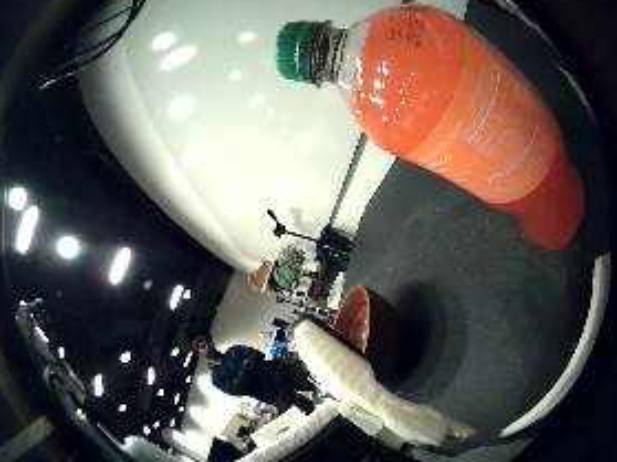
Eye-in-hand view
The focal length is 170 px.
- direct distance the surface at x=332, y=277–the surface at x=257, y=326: 5.23 m
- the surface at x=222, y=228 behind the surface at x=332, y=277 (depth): 0.58 m
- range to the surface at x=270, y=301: 5.74 m
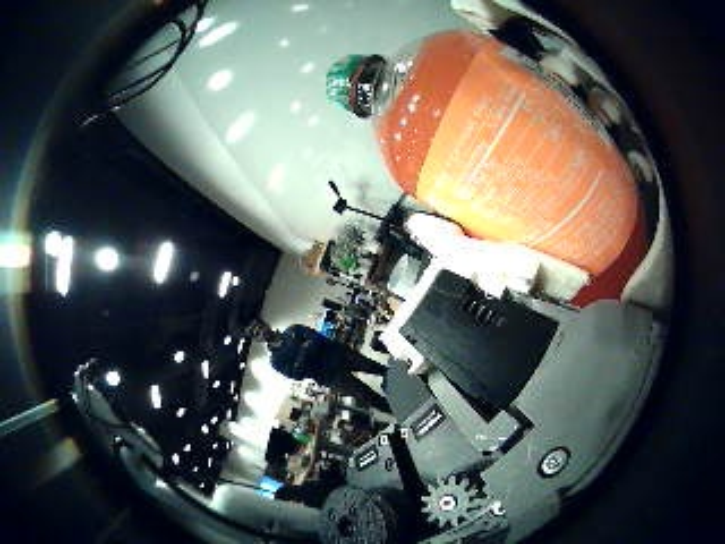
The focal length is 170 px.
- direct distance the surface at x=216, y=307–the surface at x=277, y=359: 3.83 m
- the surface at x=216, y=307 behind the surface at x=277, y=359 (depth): 2.33 m
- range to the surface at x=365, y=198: 1.13 m
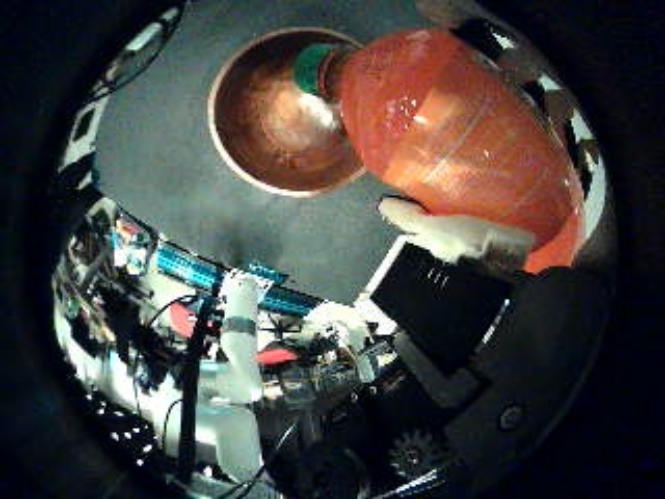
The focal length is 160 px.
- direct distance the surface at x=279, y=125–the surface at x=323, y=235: 0.20 m
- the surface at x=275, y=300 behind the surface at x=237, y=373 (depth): 0.35 m
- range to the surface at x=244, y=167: 0.13 m
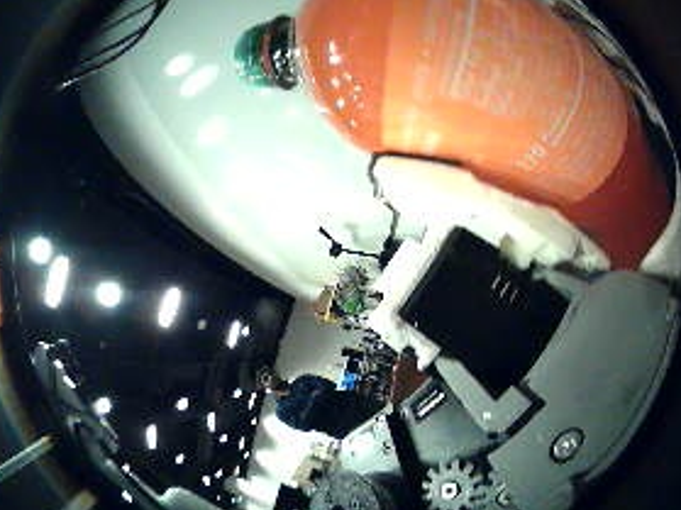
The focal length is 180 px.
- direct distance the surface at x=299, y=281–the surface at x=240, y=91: 3.03 m
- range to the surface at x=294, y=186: 0.96 m
